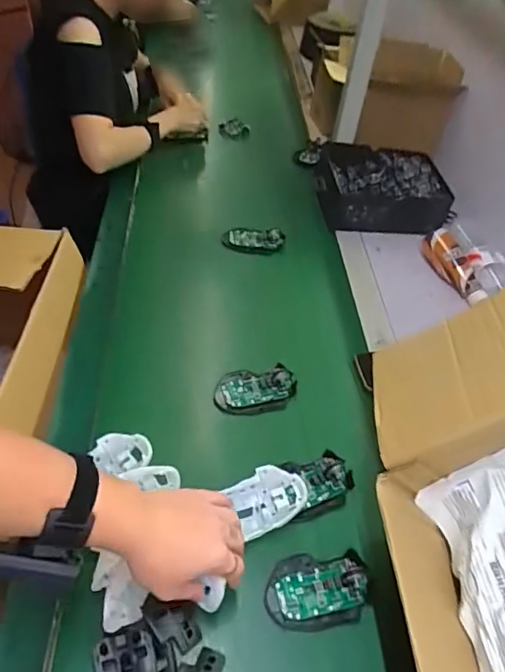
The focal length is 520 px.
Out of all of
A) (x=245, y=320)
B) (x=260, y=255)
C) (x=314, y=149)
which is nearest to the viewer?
(x=245, y=320)

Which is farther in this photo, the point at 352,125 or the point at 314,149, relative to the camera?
the point at 314,149

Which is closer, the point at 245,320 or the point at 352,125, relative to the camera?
the point at 245,320

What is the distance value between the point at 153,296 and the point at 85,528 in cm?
52.7

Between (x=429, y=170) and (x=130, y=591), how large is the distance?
92.4 cm

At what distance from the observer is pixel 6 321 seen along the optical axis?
0.866 metres

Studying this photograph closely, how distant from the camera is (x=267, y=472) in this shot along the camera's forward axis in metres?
0.609

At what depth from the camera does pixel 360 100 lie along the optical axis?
101.3 centimetres

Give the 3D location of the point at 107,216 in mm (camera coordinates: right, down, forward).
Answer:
(-261, -216, 933)

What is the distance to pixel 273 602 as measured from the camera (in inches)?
21.22

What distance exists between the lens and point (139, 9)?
4.456ft

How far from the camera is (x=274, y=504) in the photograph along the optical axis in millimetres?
606

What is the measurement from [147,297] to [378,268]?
455 mm

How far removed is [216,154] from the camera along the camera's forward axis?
1.223 m

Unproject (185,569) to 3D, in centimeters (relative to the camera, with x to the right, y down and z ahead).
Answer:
(-5.7, 20.0, 44.3)

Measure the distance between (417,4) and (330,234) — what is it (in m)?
0.410

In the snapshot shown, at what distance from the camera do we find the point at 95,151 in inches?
39.89

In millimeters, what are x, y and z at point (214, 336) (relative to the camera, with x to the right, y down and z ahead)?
(-60, 1, 827)

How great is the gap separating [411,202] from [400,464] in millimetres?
625

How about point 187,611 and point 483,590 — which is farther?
point 187,611

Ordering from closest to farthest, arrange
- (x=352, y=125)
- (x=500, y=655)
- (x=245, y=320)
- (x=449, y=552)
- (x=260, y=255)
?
1. (x=500, y=655)
2. (x=449, y=552)
3. (x=245, y=320)
4. (x=260, y=255)
5. (x=352, y=125)

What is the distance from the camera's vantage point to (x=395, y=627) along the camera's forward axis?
54.8cm

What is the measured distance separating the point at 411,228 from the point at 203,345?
479mm
